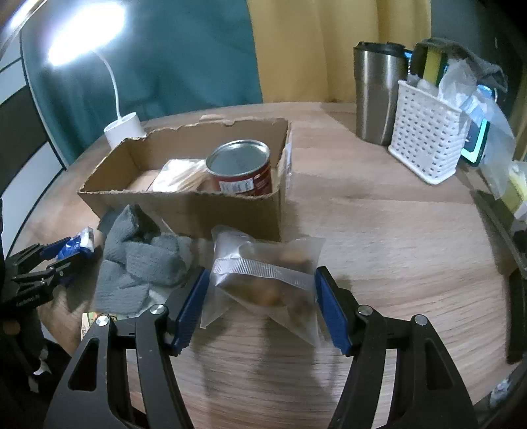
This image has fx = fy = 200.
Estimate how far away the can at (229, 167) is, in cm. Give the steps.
Actual size ≈ 5.1 cm
Edge pixels: (207, 169), (269, 166)
Size in the image = √((269 - 207)² + (169 - 166)²) = 62 px
Distance = focal length × actual size / size in the image = 200 × 5.1 / 62 = 16.5 cm
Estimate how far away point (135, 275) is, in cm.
13.1
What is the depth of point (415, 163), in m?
0.213
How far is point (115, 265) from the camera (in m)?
0.143
